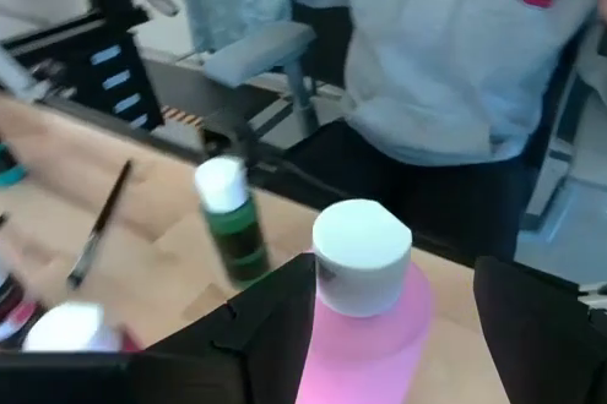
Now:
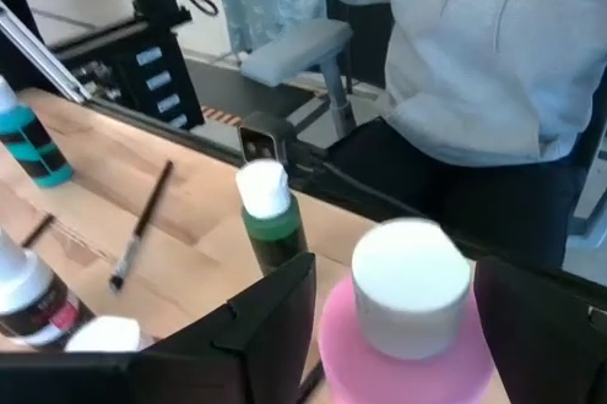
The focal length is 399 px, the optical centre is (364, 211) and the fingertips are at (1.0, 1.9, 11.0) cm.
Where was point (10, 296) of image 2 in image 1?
out of view
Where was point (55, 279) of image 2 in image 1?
[11, 277]
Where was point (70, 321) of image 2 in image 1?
[28, 317]
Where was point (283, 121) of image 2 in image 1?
[245, 122]
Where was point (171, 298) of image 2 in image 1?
[131, 293]
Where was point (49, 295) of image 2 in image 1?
[5, 292]
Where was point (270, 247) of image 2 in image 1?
[229, 241]
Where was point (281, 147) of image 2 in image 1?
[242, 146]
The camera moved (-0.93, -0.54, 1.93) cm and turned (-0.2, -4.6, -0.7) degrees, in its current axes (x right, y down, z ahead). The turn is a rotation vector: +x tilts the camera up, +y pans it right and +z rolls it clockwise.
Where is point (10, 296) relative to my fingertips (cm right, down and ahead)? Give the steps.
In image 1: out of view, so can't triangulate
Depth ≈ 20.3 cm
Right of the camera ≈ -18.3 cm
Down from the camera ≈ 4.4 cm
From the fingertips = (right, down, depth) - fingertips = (-18.3, 4.4, 20.3) - (1.0, 1.9, 11.0) = (-19.3, 2.5, 9.3) cm
Would closing now pinch that exact spot? no
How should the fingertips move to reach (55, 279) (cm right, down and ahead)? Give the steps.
In image 1: (11, 277)
Lens distortion: small, but the point shifts too little to triangulate reliably
Depth ≈ 22.6 cm
Right of the camera ≈ -17.8 cm
Down from the camera ≈ 3.9 cm
From the fingertips = (right, down, depth) - fingertips = (-17.8, 3.9, 22.6) - (1.0, 1.9, 11.0) = (-18.8, 2.0, 11.6) cm
Would closing now pinch that exact spot? no
